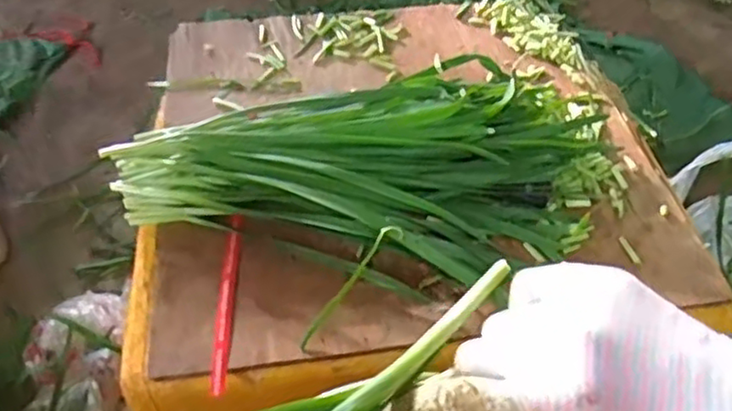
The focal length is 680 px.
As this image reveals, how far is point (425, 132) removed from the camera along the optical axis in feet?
2.036

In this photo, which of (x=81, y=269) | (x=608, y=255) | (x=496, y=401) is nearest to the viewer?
(x=496, y=401)

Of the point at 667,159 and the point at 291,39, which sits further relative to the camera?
the point at 667,159

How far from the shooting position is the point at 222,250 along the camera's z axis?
1.935 feet

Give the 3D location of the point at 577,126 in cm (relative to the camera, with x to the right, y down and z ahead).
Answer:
(21.7, -8.0, 69.1)

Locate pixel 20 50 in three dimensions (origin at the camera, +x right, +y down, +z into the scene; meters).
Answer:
(-0.628, -0.282, 1.229)

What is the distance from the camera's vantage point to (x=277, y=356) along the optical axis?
52.9cm

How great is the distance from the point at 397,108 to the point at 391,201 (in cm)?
11.6

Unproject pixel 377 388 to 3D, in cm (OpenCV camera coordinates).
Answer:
(0.4, 7.1, 26.1)

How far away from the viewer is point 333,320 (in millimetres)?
545

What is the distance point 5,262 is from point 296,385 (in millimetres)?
598

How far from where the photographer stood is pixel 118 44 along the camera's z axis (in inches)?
49.20

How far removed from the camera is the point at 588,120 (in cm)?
70.1

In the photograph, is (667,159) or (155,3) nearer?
(667,159)

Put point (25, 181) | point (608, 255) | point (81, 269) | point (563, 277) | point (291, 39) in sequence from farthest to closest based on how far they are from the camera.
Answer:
point (25, 181)
point (81, 269)
point (291, 39)
point (608, 255)
point (563, 277)

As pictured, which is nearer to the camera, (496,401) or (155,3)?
(496,401)

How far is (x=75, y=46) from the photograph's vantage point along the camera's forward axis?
1.245 m

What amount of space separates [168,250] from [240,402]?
0.532 ft

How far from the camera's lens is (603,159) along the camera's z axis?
2.152 feet

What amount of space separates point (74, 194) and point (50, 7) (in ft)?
1.696

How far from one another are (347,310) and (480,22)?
0.443 m

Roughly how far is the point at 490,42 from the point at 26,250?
0.684 m

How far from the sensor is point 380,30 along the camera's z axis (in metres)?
0.809
